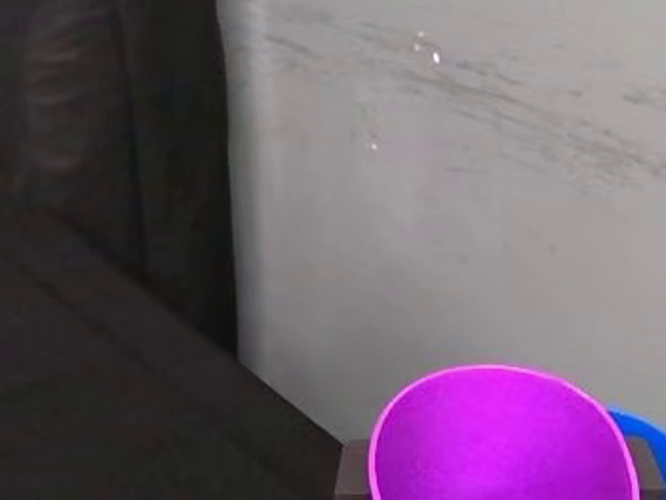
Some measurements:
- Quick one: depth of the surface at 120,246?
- That's 89 centimeters.
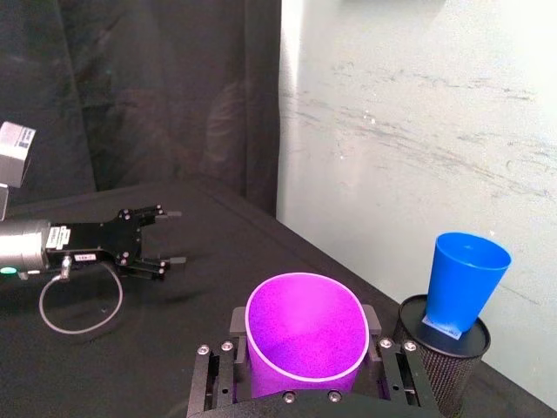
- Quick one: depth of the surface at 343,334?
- That's 16 centimeters.
